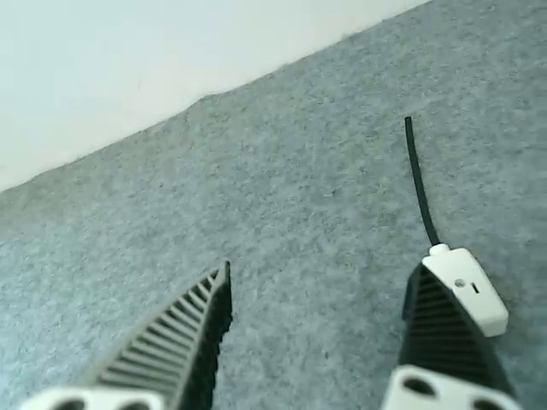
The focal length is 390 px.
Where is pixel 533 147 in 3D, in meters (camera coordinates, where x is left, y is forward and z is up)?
(-0.168, 0.248, 0.037)

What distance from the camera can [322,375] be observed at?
215mm

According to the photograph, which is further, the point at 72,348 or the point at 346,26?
the point at 346,26

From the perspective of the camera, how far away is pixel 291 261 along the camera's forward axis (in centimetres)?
26.2

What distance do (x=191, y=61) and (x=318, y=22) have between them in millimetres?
153

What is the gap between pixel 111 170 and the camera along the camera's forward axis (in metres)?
0.409

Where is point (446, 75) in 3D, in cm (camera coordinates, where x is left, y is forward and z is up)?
(-14.2, 31.3, 10.5)

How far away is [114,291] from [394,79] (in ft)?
0.951

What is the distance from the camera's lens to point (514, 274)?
211 mm

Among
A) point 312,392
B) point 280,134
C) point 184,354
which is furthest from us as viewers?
point 280,134

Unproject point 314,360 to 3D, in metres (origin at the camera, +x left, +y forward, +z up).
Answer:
(-0.024, 0.221, -0.088)

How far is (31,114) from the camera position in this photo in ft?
1.624

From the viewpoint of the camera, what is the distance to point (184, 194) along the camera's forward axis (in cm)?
34.0

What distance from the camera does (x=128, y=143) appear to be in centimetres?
42.9

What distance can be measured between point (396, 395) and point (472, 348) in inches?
0.95

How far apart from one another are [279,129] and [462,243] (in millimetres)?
185

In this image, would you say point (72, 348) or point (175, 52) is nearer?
point (72, 348)

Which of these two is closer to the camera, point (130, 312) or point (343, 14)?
point (130, 312)

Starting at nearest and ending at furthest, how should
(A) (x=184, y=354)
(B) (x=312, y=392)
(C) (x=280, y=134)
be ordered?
(A) (x=184, y=354) < (B) (x=312, y=392) < (C) (x=280, y=134)

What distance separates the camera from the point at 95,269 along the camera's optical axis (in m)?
0.325

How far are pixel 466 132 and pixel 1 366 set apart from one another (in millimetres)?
391

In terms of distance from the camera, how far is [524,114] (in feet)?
0.867

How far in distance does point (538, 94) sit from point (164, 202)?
0.986 ft
